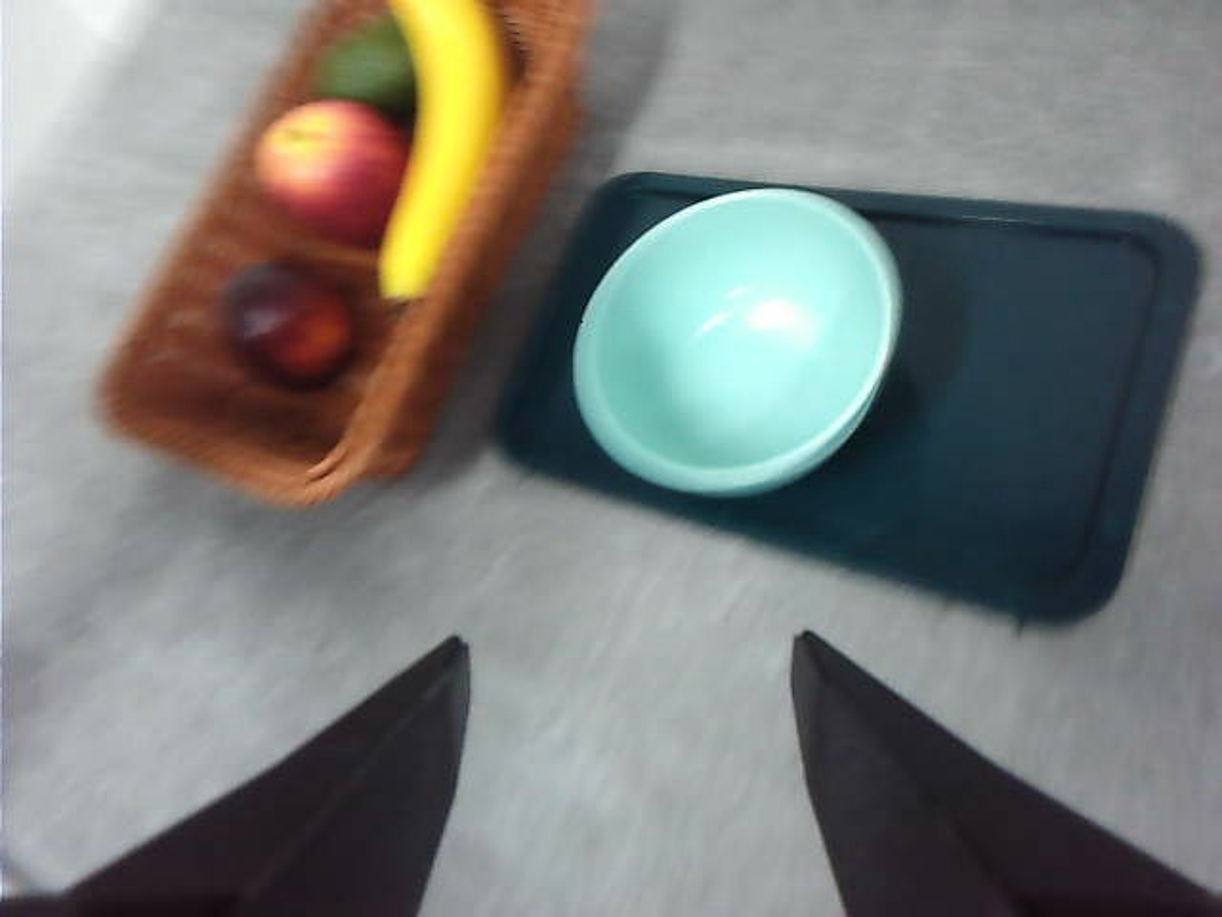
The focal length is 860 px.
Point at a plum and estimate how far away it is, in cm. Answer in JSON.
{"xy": [291, 321], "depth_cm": 41.3}
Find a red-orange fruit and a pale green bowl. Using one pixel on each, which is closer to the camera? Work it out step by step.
Red-orange fruit: at (333, 167), depth ≈ 43.2 cm
Pale green bowl: at (739, 339), depth ≈ 37.9 cm
Compare the depths: 37.9 < 43.2
Answer: pale green bowl
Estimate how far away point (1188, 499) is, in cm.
29.6
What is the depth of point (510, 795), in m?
0.346
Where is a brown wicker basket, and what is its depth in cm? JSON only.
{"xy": [413, 373], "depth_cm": 37.4}
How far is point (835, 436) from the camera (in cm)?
29.0
